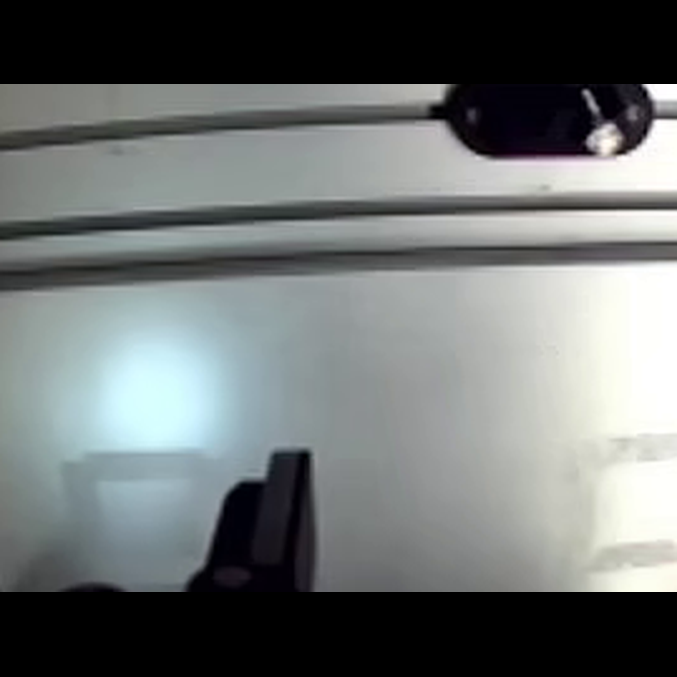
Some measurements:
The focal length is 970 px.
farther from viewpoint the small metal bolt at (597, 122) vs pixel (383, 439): pixel (383, 439)
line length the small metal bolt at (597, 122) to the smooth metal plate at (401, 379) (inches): 6.9
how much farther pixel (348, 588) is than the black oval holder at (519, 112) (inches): 5.0
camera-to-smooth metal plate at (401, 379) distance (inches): 20.8
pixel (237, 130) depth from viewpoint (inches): 19.0
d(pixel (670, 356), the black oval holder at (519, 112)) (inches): 6.6
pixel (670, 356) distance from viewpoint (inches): 20.5
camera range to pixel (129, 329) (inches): 20.3
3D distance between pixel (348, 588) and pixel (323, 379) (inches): 5.8
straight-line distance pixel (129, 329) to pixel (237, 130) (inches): 4.8
